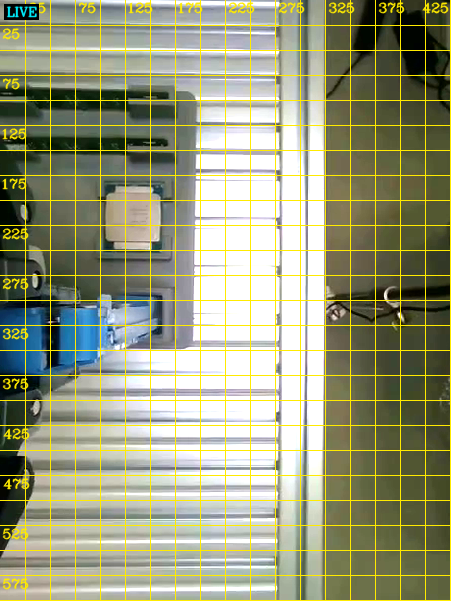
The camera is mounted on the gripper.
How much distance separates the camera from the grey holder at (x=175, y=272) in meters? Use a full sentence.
The camera sees the grey holder at (x=175, y=272) at a depth of 0.315 metres.
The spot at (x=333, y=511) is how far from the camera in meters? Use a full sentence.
The z-distance from the camera to the spot at (x=333, y=511) is 1.159 metres.
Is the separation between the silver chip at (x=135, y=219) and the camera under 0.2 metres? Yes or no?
No.
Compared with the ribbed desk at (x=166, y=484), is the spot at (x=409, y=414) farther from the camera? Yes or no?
Yes.
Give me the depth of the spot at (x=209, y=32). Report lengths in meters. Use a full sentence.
The z-distance from the camera to the spot at (x=209, y=32) is 0.325 metres.
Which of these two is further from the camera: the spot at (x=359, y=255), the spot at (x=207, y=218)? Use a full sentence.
When the spot at (x=359, y=255) and the spot at (x=207, y=218) are compared by camera distance, the farther is the spot at (x=359, y=255).
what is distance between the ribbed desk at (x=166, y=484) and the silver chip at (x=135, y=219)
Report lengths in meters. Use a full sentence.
The distance of the ribbed desk at (x=166, y=484) from the silver chip at (x=135, y=219) is about 0.215 metres.
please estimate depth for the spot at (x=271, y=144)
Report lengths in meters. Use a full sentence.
The photo places the spot at (x=271, y=144) at a depth of 0.327 metres.
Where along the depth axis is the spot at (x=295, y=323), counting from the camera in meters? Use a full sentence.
The distance from the camera to the spot at (x=295, y=323) is 0.329 metres.
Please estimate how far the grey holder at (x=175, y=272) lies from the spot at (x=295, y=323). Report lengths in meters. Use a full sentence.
The actual distance between the grey holder at (x=175, y=272) and the spot at (x=295, y=323) is close to 0.106 metres.
